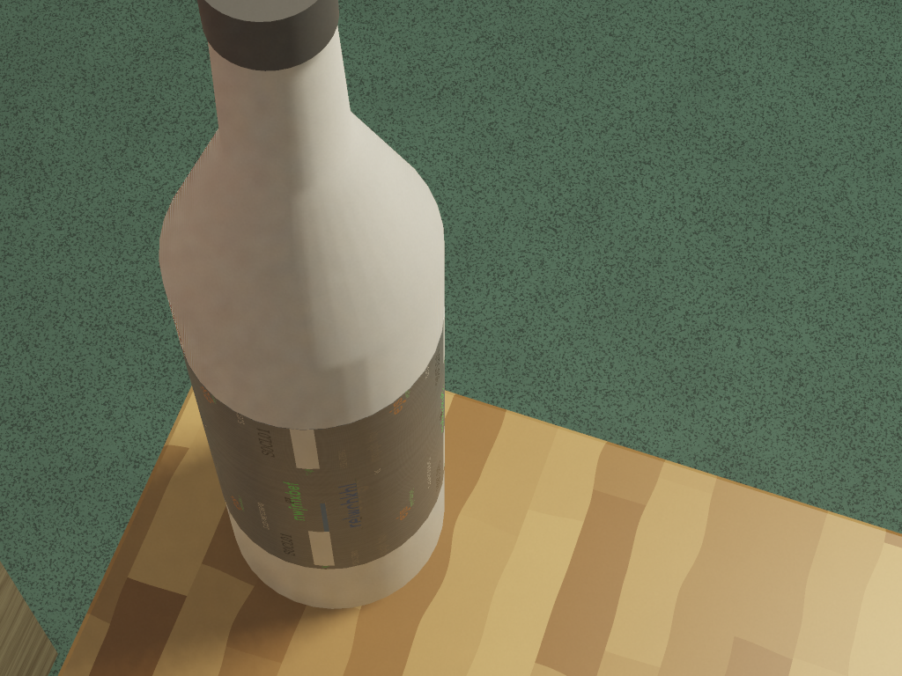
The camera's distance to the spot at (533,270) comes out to 5 feet.
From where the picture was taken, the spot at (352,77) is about 5 feet away.
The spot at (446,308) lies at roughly 5 feet from the camera.
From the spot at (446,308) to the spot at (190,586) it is 3 feet.
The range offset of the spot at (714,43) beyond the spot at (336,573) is 3 feet.
